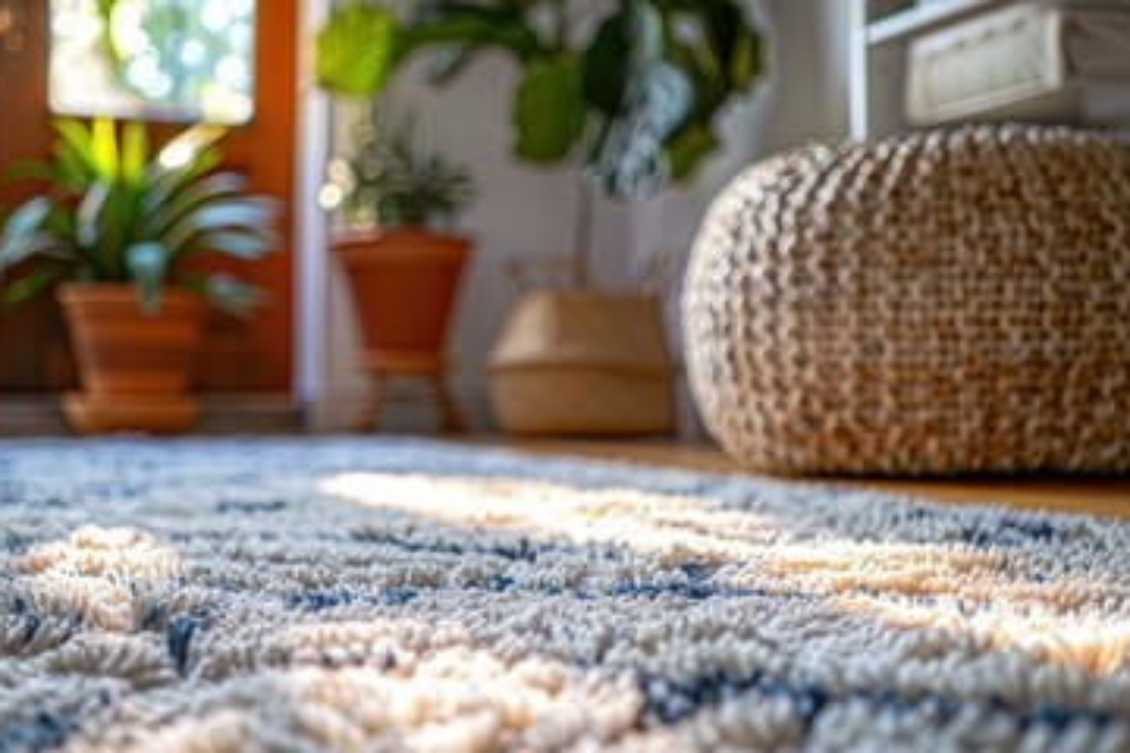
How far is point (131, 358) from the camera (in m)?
2.26
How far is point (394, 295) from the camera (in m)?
2.38
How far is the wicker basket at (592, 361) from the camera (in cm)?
224.2
